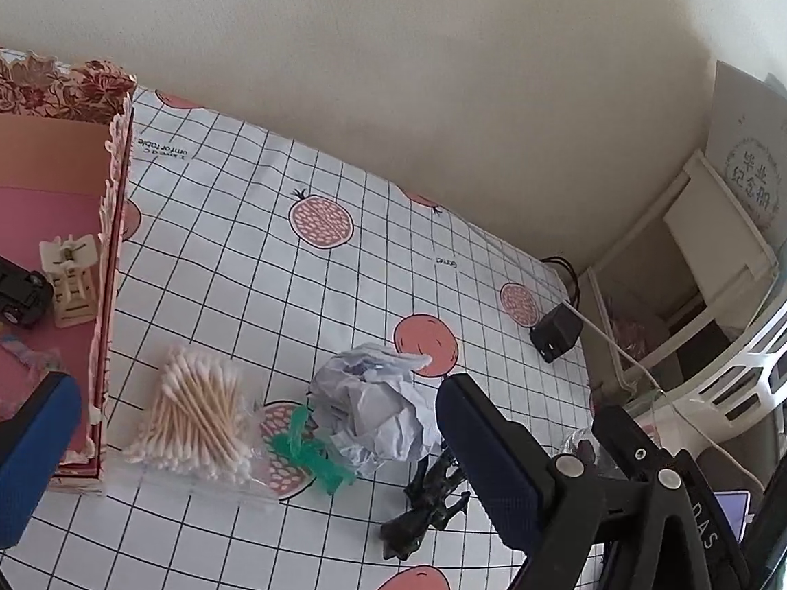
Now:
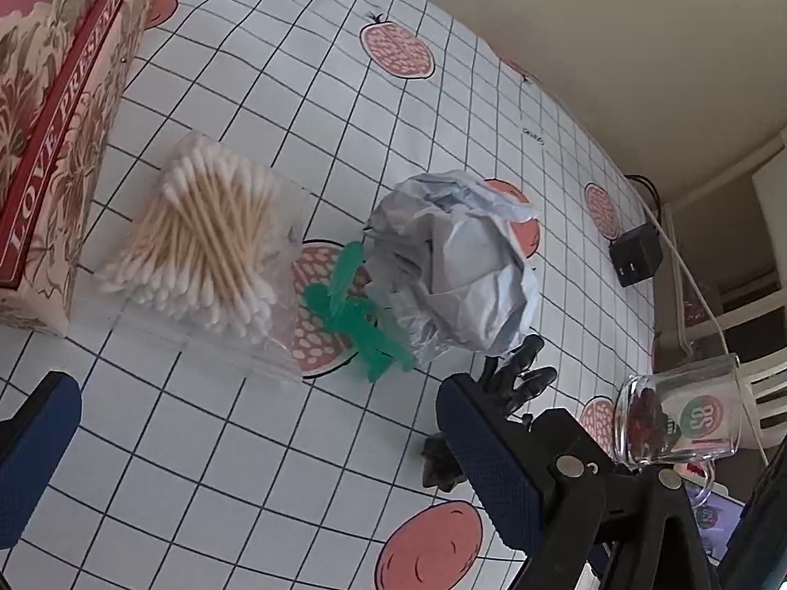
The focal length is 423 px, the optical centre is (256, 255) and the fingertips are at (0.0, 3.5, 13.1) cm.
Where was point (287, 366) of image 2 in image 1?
[267, 495]
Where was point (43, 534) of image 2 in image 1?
out of view
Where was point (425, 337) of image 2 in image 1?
[362, 458]
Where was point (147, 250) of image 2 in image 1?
[158, 431]
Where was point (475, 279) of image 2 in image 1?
[382, 422]
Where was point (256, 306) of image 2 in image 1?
[240, 461]
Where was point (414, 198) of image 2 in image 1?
[337, 372]
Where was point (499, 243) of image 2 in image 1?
[395, 396]
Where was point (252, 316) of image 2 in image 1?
[238, 467]
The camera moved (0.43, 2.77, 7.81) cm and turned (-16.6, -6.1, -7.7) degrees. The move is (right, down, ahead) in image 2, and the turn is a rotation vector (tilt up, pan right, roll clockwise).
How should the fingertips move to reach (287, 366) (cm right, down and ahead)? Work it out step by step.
Match in image 1: (267, 495)
Lens distortion: too large to triangulate
Depth by eye ≈ 17.5 cm
Right of the camera = (x − centre x) × depth / focal length = (287 − 256) × 17.5 / 423 = 1.3 cm
Down from the camera = (y − centre y) × depth / focal length = (366 − 255) × 17.5 / 423 = 4.6 cm
From the fingertips = (right, down, depth) − fingertips = (1.3, 4.6, 17.5) − (0.0, 3.5, 13.1) = (1.3, 1.1, 4.4) cm
Would closing now pinch that exact spot? no
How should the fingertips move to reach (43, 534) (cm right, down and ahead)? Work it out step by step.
Match in image 1: out of view, so can't triangulate
Depth by eye ≈ 12.9 cm
Right of the camera ≈ -8.7 cm
Down from the camera ≈ 11.4 cm
From the fingertips = (right, down, depth) − fingertips = (-8.7, 11.4, 12.9) − (0.0, 3.5, 13.1) = (-8.7, 7.9, -0.2) cm
Would closing now pinch that exact spot? no
